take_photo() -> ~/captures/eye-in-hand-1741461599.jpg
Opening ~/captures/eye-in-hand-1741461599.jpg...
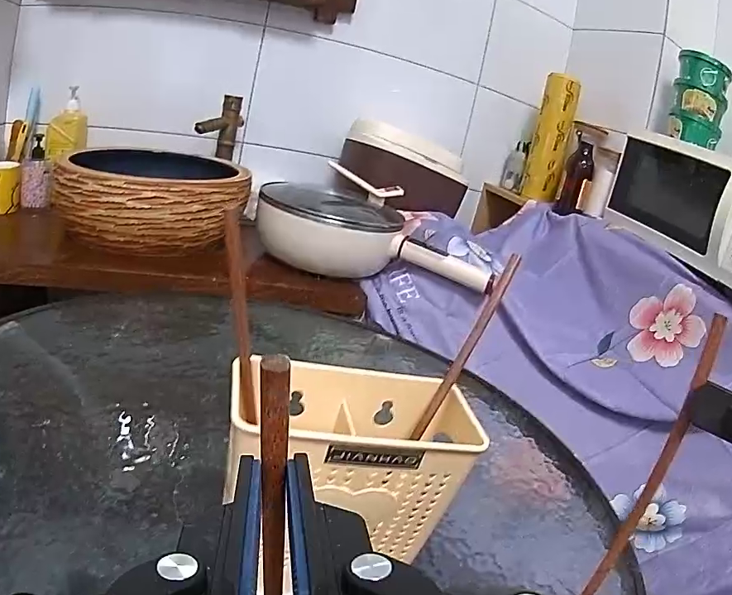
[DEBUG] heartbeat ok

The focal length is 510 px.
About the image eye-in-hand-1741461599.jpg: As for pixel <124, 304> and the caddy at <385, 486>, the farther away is pixel <124, 304>.
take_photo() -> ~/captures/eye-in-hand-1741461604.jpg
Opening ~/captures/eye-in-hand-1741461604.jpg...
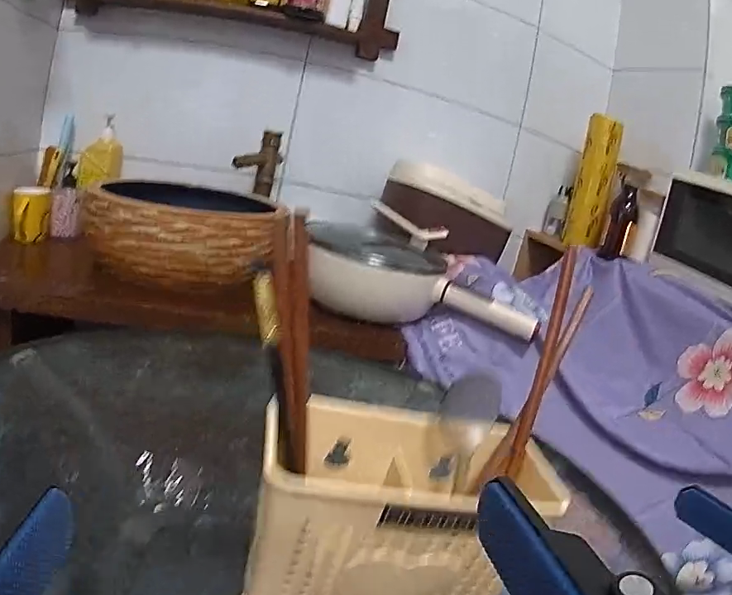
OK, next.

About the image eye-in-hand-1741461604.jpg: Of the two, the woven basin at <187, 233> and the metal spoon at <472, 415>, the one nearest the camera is the metal spoon.
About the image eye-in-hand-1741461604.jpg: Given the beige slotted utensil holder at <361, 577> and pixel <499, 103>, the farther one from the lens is pixel <499, 103>.
